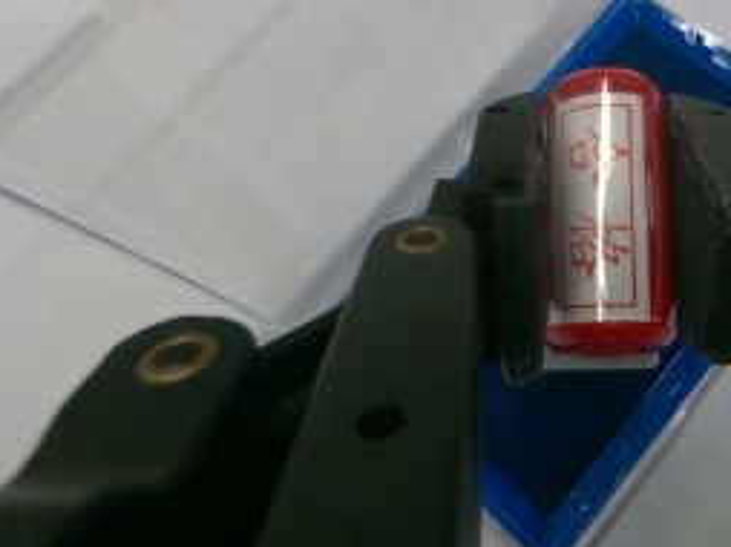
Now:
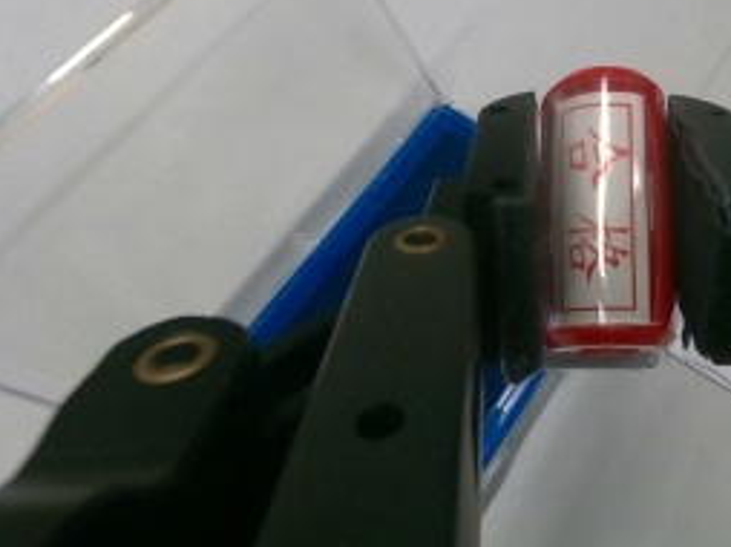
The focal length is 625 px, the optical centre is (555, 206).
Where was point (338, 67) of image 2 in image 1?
out of view
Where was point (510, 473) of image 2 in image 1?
[689, 431]
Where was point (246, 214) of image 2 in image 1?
[401, 108]
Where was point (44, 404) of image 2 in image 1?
[200, 292]
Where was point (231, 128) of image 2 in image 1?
[388, 11]
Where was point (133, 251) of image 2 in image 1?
[286, 141]
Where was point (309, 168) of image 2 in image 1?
[471, 61]
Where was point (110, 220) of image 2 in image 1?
[264, 105]
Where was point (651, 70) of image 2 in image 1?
out of view
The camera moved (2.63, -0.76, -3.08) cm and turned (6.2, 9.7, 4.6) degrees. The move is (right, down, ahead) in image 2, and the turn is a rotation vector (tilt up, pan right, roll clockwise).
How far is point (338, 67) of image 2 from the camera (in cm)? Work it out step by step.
Match in image 1: out of view, so can't triangulate
Estimated depth ≈ 24.3 cm
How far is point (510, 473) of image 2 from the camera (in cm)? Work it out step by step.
Match in image 1: (689, 431)
Lens distortion: small
With the camera's turn undone = (689, 431) rotated by (-6.2, -9.7, -4.6) degrees = (605, 496)
Shift in x = 605 - 510 = 95 px
Pixels from centre = 605 - 555 = 50 px
Depth = (focal length × move right - pixels from centre × move ahead) / shift = (625 × 2.63 - 50 × (-3.08)) / 95 = (1643.75 - (-154)) / 95 = 1797.75 / 95 = 18.9 cm
